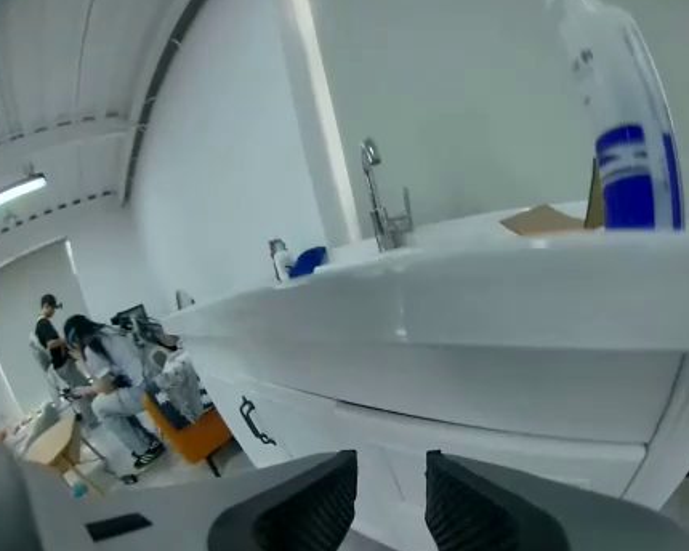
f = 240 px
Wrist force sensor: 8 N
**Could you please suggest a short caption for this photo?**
Gripper facing a white counter

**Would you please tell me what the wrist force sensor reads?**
8 N

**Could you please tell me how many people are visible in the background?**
There are two people visible.

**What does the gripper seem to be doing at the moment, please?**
Approaching a white counter, gripper open and empty

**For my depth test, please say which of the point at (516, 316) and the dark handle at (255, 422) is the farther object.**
dark handle

